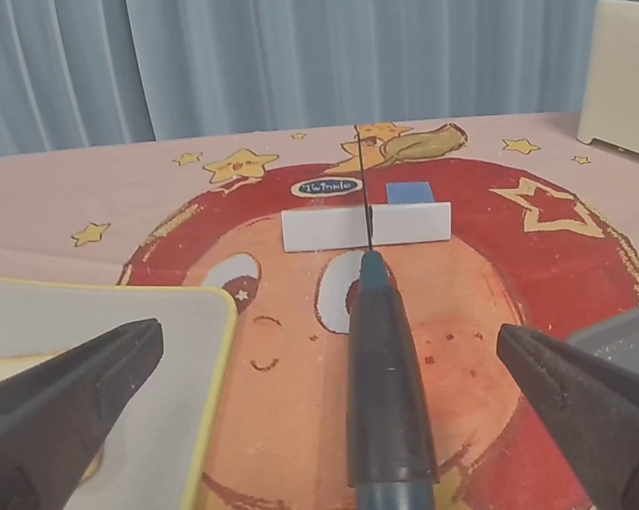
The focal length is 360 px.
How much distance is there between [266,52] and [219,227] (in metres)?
0.744

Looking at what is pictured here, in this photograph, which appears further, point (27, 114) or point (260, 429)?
point (27, 114)

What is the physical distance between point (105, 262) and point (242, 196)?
0.130 metres

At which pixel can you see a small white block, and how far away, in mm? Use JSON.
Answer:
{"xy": [320, 230], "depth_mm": 242}

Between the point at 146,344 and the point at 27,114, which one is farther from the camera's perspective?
the point at 27,114

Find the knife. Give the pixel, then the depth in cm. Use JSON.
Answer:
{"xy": [388, 395], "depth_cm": 10.4}

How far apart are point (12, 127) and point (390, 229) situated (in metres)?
1.429

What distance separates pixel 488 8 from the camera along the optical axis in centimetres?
69.2

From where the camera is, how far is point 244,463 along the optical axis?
14.4 cm

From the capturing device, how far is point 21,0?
0.710m

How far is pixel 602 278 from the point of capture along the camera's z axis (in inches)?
7.40

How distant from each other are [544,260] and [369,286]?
0.144 metres

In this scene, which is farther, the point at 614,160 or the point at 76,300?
the point at 614,160

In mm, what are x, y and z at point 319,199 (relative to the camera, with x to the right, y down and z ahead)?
(0, -46, 301)

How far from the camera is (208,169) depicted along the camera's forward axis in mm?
372

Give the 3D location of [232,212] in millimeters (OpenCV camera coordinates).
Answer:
(-73, -34, 298)

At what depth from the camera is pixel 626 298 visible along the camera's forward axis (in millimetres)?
172

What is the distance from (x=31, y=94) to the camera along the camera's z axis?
0.896 m

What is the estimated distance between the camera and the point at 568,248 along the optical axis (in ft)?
0.694
